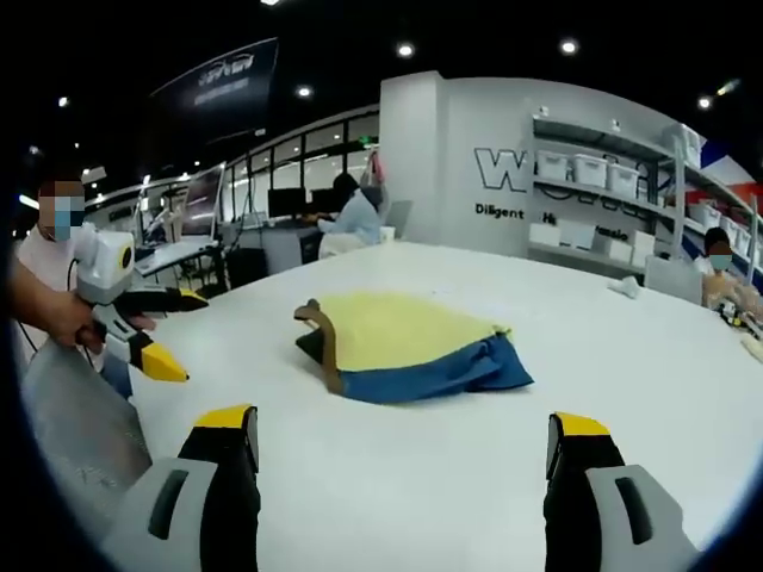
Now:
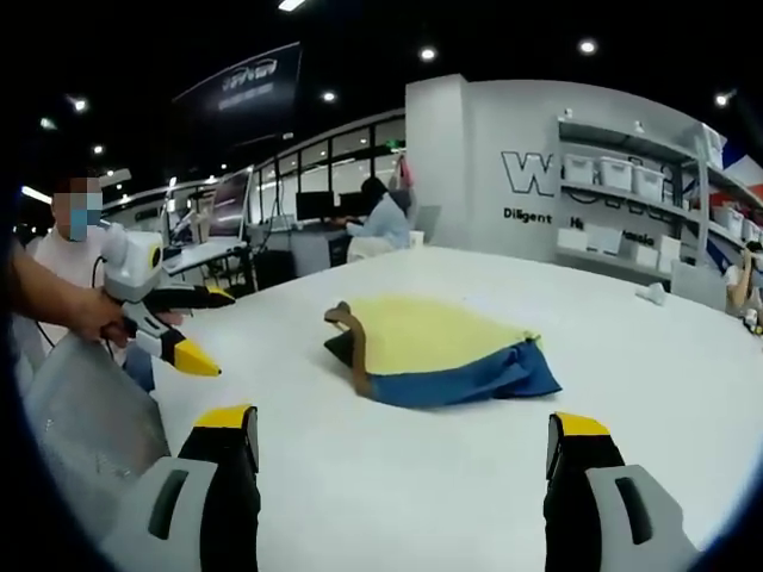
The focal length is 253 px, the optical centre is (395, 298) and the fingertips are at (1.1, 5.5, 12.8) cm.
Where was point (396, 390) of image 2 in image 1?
[367, 386]
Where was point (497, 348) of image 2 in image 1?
[468, 342]
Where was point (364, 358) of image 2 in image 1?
[334, 355]
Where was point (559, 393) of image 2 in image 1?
[531, 386]
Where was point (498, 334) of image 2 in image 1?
[469, 328]
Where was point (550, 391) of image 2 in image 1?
[521, 384]
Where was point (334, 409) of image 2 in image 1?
[307, 406]
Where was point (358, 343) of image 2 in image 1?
[328, 341]
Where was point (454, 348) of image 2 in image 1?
[425, 343]
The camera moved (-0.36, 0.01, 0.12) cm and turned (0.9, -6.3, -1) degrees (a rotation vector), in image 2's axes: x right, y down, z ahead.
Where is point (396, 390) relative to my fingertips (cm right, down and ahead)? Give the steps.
Same point in image 1: (367, 386)
Lens distortion: small
Without the rotation = (367, 386) rotated by (-0.9, 6.3, 1) degrees = (393, 390)
Shift in x = 393 - 396 = -3 px, too small to triangulate
Depth: about 28.0 cm
Right of the camera: about 0.1 cm
Down from the camera: about 10.6 cm
Offset = (right, down, depth) - fingertips = (0.1, 10.6, 28.0) - (1.1, 5.5, 12.8) = (-1.0, 5.1, 15.2) cm
Between the fingers? no
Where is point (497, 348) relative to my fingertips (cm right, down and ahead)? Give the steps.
Same point in image 1: (468, 342)
Lens distortion: small
Without the rotation = (468, 342) rotated by (-0.9, 6.3, 1) degrees = (499, 349)
Shift in x = 499 - 497 = 2 px, too small to triangulate
Depth: about 31.9 cm
Right of the camera: about 13.9 cm
Down from the camera: about 6.8 cm
Offset = (right, down, depth) - fingertips = (13.9, 6.8, 31.9) - (1.1, 5.5, 12.8) = (12.8, 1.3, 19.1) cm
Between the fingers? no
